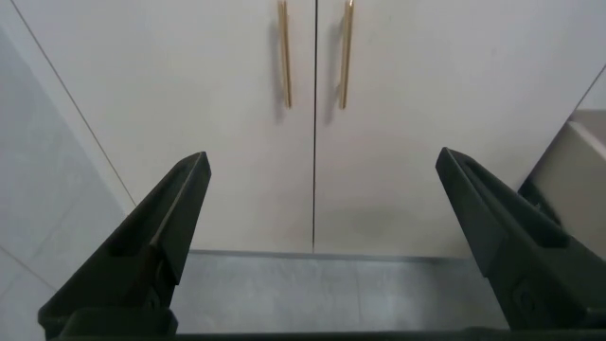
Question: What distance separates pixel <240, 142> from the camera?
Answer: Its depth is about 20.8 inches.

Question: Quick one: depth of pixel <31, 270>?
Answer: It's about 18.8 inches away.

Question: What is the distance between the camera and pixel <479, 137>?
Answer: 20.0 inches, roughly.

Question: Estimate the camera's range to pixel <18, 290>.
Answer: Depth: 18.1 inches.

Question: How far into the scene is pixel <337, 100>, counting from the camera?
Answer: I'd say 18.3 inches.

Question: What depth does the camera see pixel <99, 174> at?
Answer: About 24.2 inches.

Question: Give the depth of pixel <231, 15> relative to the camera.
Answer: 15.0 inches or so.

